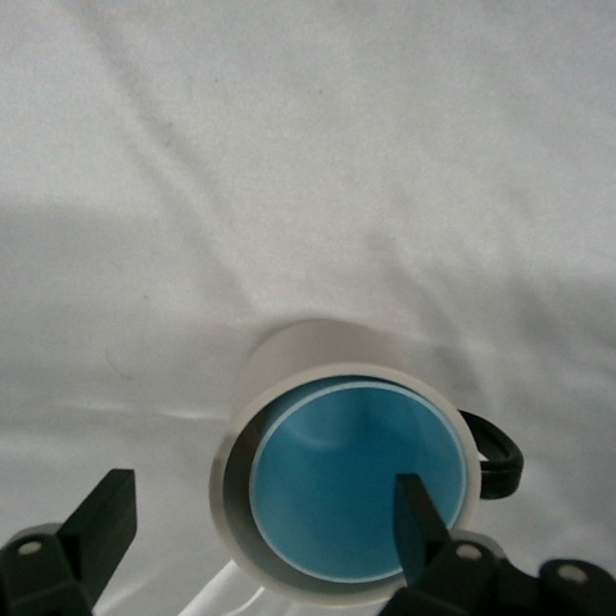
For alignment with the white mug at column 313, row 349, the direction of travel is right.
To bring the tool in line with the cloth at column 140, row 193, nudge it left.
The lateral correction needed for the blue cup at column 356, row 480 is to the right.
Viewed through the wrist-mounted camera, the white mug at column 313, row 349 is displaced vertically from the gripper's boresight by 4 cm up.
